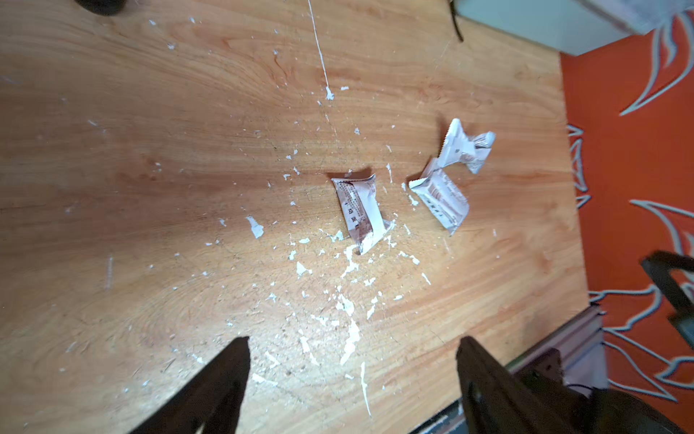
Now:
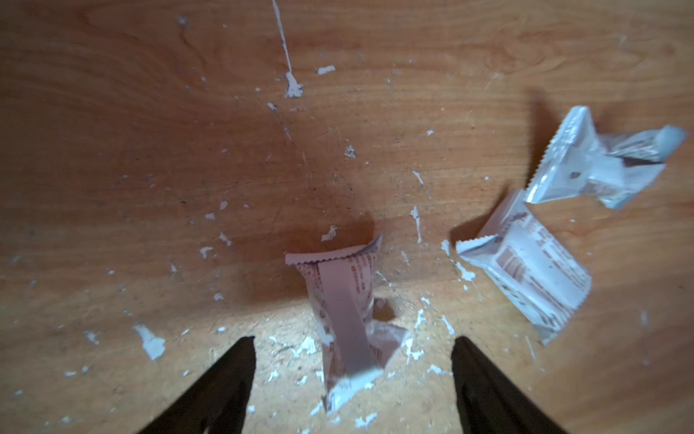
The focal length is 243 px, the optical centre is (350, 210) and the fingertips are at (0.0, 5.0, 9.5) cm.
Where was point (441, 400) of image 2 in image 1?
[406, 272]
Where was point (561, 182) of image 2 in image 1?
[452, 154]
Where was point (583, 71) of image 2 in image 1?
[457, 106]
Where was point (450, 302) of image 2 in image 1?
[407, 216]
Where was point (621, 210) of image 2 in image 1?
[479, 175]
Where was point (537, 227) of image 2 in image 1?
[443, 175]
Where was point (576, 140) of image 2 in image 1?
[456, 134]
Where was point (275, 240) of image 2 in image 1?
[322, 174]
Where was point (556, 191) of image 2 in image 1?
[450, 159]
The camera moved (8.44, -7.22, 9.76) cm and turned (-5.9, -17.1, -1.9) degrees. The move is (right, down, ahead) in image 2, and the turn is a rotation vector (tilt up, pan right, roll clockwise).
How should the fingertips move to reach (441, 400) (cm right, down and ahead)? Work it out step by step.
Match in image 1: (406, 272)
Lens distortion: small
Without the rotation = (406, 272) rotated by (5.9, 17.1, 1.9) degrees = (486, 255)
Disparity in y = 255 − 400 = -145 px
Pixels from centre = 255 − 210 = 45 px
Depth = (focal length × move down − pixels from centre × move ahead) / disparity = (243 × (-7.22) − 45 × 9.76) / (-145) = (-1754.46 − 439.2) / (-145) = -2193.66 / (-145) = 15.1 cm
Right of the camera ≈ 5.7 cm
Down from the camera ≈ 11.1 cm
From the fingertips = (right, down, depth) − fingertips = (5.7, 11.1, 15.1) − (0.0, 5.0, 9.5) = (5.7, 6.1, 5.6) cm
Is that point where the fingertips would close? no
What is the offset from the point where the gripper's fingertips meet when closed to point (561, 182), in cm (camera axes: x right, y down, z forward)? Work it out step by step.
Match in image 1: (452, 154)
Lens distortion: small, but non-square pixels can throw off triangulation
Depth ≈ 14.9 cm
Right of the camera = (x − centre x) × depth / focal length = (561 − 350) × 14.9 / 243 = 12.9 cm
Down from the camera = (y − centre y) × depth / focal length = (182 − 210) × 14.9 / 243 = -1.7 cm
From the fingertips = (right, down, depth) − fingertips = (12.9, -1.7, 14.9) − (0.0, 5.0, 9.5) = (12.9, -6.7, 5.4) cm
Is that point where the fingertips would close? no
